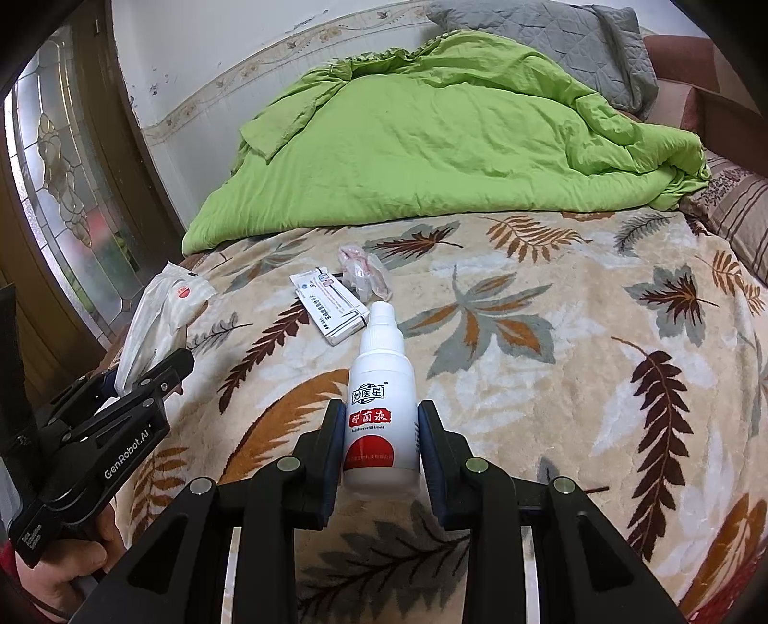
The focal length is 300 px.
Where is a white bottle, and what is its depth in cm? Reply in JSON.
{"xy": [382, 425], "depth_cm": 10.3}
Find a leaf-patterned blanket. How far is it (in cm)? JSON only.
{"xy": [595, 349], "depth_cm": 19.7}
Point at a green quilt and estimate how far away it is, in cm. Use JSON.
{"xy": [470, 122], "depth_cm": 46.5}
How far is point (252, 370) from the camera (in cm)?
28.6
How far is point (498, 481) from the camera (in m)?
0.070
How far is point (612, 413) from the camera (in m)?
0.154
